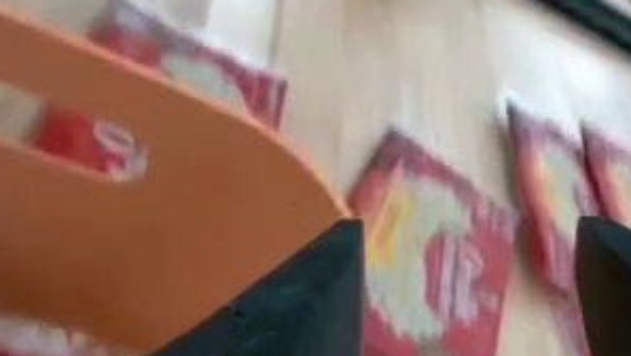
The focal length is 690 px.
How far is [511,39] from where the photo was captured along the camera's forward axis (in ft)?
2.02

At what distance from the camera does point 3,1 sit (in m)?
0.35

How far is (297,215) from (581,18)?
0.63 meters

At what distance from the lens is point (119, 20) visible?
36.5cm

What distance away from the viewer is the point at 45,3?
36.2 centimetres

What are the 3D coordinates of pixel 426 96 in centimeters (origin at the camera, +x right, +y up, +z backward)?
(8.1, 5.9, -48.5)

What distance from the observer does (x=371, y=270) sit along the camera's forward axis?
0.34 m

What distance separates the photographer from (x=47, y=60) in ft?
0.63

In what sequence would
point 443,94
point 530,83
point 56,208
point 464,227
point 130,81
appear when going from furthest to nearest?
1. point 530,83
2. point 443,94
3. point 464,227
4. point 56,208
5. point 130,81

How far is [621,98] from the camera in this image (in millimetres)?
668

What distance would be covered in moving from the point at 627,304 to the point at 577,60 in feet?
2.12

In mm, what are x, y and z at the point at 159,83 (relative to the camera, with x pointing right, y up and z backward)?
(-43, 27, -196)

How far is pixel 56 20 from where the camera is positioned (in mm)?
357

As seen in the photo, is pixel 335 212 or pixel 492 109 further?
pixel 492 109

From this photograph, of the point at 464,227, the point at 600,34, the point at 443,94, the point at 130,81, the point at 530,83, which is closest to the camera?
the point at 130,81

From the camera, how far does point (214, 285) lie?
23.3 cm

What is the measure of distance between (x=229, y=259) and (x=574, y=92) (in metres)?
0.49

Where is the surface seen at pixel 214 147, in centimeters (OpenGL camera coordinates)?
(-2.9, 0.9, -20.8)

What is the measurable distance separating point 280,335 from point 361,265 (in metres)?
0.03

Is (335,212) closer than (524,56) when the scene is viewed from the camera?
Yes

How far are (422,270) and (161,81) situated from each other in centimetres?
20.4

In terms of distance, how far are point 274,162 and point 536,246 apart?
26.3 centimetres

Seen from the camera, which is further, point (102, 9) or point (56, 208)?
point (102, 9)
